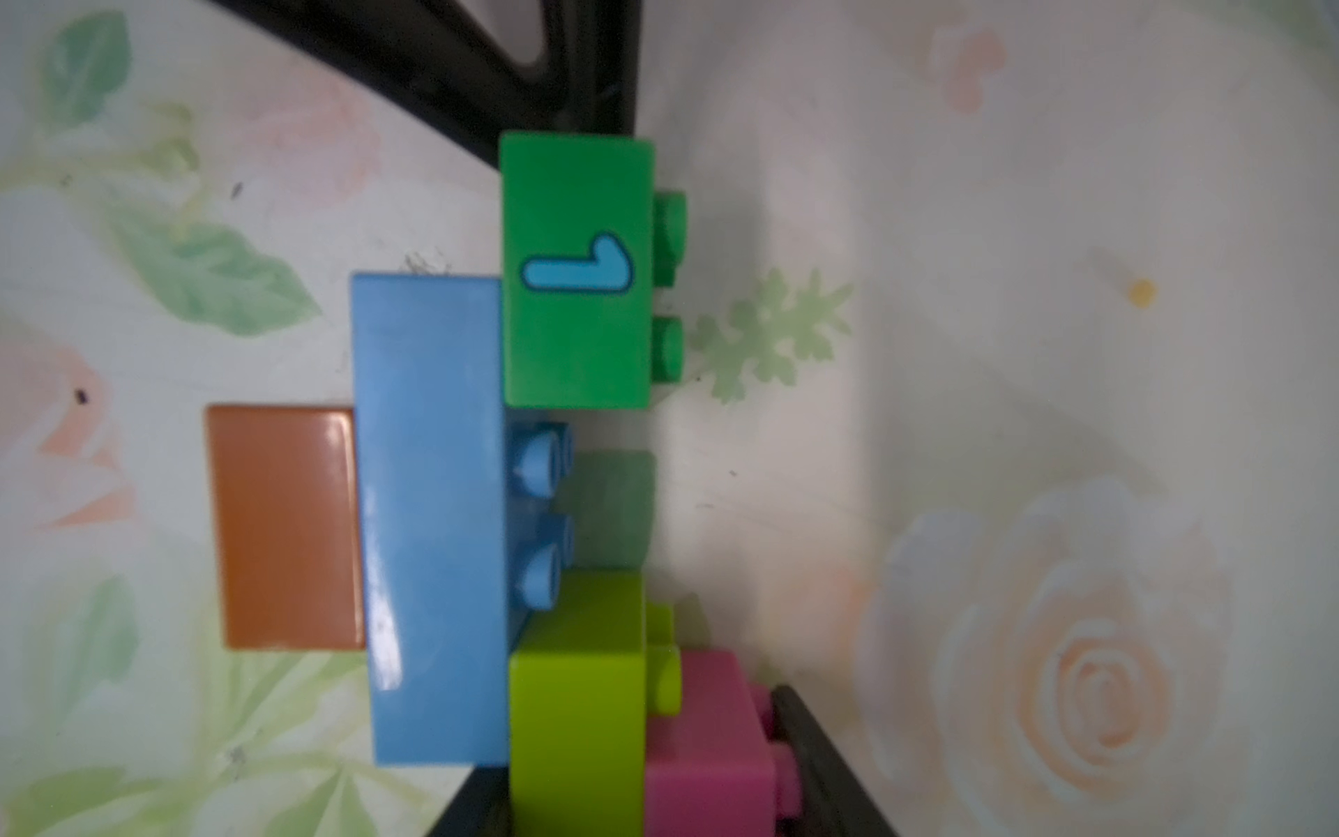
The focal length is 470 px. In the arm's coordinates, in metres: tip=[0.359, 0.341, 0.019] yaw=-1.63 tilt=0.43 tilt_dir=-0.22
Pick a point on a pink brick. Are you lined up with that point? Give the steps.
Pink brick: at (711, 746)
Spot straight below the gripper: (660, 704)
Gap right in the picture ≈ 0.007 m
Gap up in the picture ≈ 0.005 m, ignoring height (the point only appears below the landing spot because of the viewpoint)
Picture right, in the arm's axes = (cos(yaw), sin(yaw)) = (cos(-1.63), sin(-1.63)) = (-0.059, -0.998)
Picture up, in the arm's axes = (-sin(yaw), cos(yaw)) = (0.998, -0.059)
Move = gap right · picture right + gap up · picture up = 0.007 · (-0.059, -0.998) + 0.005 · (0.998, -0.059) = (0.005, -0.007) m
Goal = tip + move = (0.359, 0.341) + (0.005, -0.007) = (0.364, 0.334) m
Distance to move = √(0.005² + (-0.007)²) = 0.009 m
Lined up (within 0.02 m)? 0.009 < 0.02, so yes
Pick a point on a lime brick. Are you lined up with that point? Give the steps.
Lime brick: at (579, 688)
Spot straight below the gripper: (660, 704)
Gap right in the picture ≈ -0.014 m
Gap up in the picture ≈ 0.016 m
Picture right, in the arm's axes = (cos(yaw), sin(yaw)) = (cos(-1.63), sin(-1.63)) = (-0.059, -0.998)
Picture up, in the arm's axes = (-sin(yaw), cos(yaw)) = (0.998, -0.059)
Move = gap right · picture right + gap up · picture up = -0.014 · (-0.059, -0.998) + 0.016 · (0.998, -0.059) = (0.017, 0.013) m
Goal = tip + move = (0.359, 0.341) + (0.017, 0.013) = (0.376, 0.354) m
Distance to move = √(0.017² + 0.013²) = 0.021 m
Lined up (within 0.02 m)? 0.021 ≥ 0.02, so no
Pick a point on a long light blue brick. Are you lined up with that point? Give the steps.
Long light blue brick: at (434, 508)
Spot straight below the gripper: (660, 704)
Gap right in the picture ≈ -0.034 m
Gap up in the picture ≈ 0.042 m
Picture right, in the arm's axes = (cos(yaw), sin(yaw)) = (cos(-1.63), sin(-1.63)) = (-0.059, -0.998)
Picture up, in the arm's axes = (-sin(yaw), cos(yaw)) = (0.998, -0.059)
Move = gap right · picture right + gap up · picture up = -0.034 · (-0.059, -0.998) + 0.042 · (0.998, -0.059) = (0.044, 0.031) m
Goal = tip + move = (0.359, 0.341) + (0.044, 0.031) = (0.403, 0.372) m
Distance to move = √(0.044² + 0.031²) = 0.054 m
Lined up (within 0.02 m)? 0.054 ≥ 0.02, so no
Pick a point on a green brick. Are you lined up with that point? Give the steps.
Green brick: at (579, 267)
Spot straight below the gripper: (660, 704)
Gap right in the picture ≈ -0.013 m
Gap up in the picture ≈ 0.074 m
Picture right, in the arm's axes = (cos(yaw), sin(yaw)) = (cos(-1.63), sin(-1.63)) = (-0.059, -0.998)
Picture up, in the arm's axes = (-sin(yaw), cos(yaw)) = (0.998, -0.059)
Move = gap right · picture right + gap up · picture up = -0.013 · (-0.059, -0.998) + 0.074 · (0.998, -0.059) = (0.075, 0.009) m
Goal = tip + move = (0.359, 0.341) + (0.075, 0.009) = (0.434, 0.350) m
Distance to move = √(0.075² + 0.009²) = 0.076 m
Lined up (within 0.02 m)? 0.076 ≥ 0.02, so no
